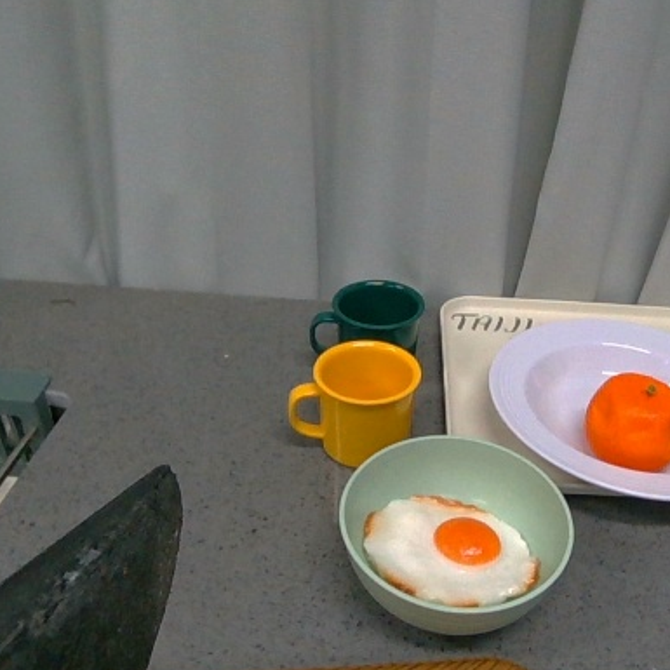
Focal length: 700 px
In the photo, the yellow mug is found to the left of the gripper.
The egg bowl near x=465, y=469 is located 37cm from the end effector's fingertips.
The forward distance from the fingertips along the gripper's pointing direction to the yellow mug is 37cm.
